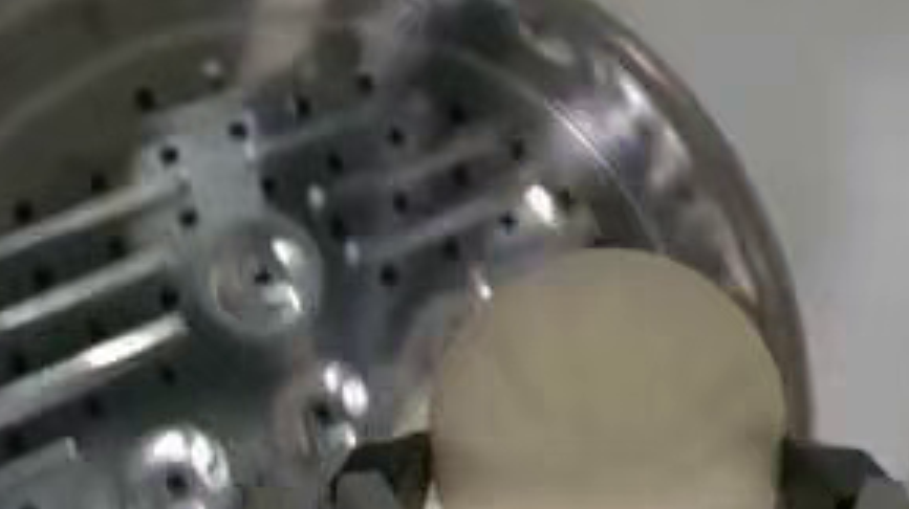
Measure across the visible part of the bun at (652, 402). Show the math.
True span ≈ 7.8 cm
Endpoints: (432, 402), (784, 402)
Apparent span = 784 − 432 = 352 px
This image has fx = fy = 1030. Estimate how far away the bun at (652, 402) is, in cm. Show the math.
Distance from the camera = focal length × true span ÷ apparent span = 1030 × 7.8 ÷ 352 = 22.8 cm
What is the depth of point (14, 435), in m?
0.327
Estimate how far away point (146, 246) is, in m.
0.351
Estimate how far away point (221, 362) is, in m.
0.349
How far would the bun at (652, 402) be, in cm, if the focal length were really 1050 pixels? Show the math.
Distance from the camera = focal length × true span ÷ apparent span = 1050 × 7.8 ÷ 352 = 23.3 cm
